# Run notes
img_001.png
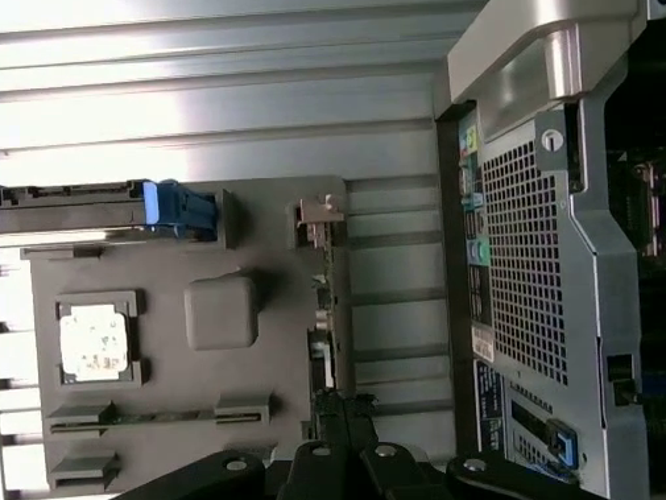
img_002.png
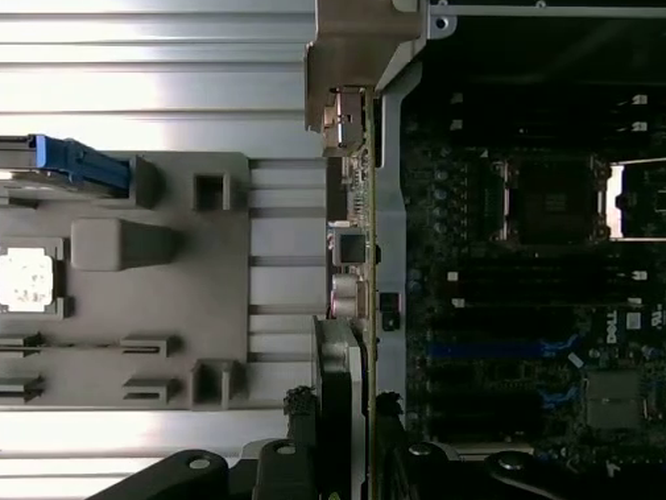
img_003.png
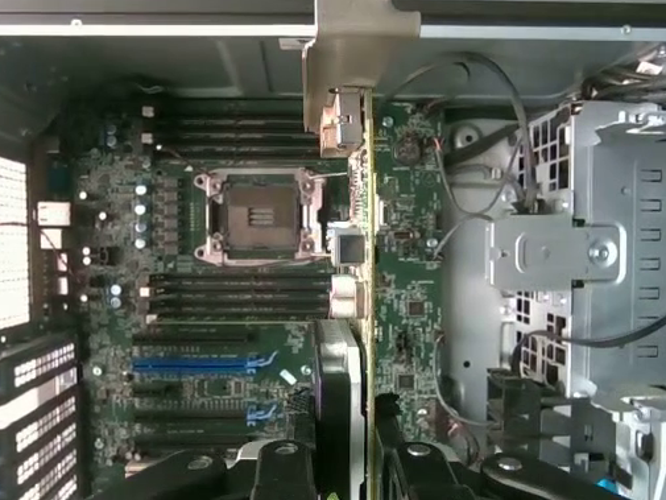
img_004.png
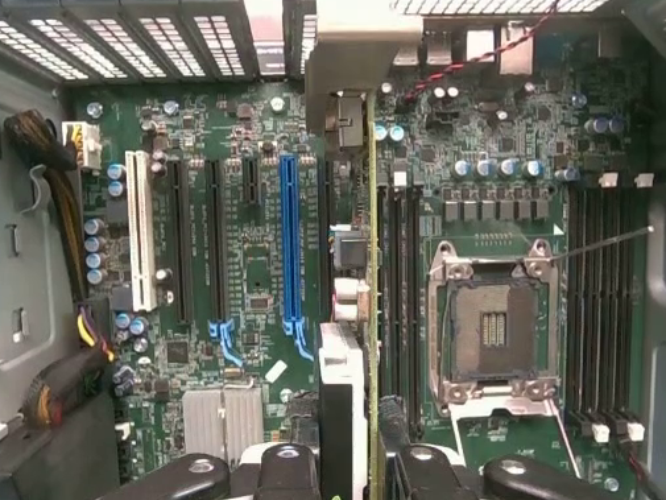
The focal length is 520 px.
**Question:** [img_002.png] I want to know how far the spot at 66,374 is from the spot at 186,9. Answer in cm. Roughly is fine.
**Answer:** 31

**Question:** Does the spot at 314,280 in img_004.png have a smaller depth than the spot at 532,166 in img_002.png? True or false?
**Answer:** True.

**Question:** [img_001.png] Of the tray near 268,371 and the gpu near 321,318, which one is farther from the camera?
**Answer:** tray

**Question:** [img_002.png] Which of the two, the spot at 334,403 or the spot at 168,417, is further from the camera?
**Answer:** spot at 168,417

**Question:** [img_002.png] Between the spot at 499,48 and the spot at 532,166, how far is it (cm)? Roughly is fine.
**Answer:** 12

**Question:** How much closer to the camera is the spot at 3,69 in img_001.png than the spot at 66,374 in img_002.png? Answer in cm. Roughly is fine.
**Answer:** 6

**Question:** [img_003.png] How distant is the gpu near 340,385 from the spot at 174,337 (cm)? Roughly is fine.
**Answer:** 30

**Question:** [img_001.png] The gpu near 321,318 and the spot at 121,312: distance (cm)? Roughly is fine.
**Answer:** 14

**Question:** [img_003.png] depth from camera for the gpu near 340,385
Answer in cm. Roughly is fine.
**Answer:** 13

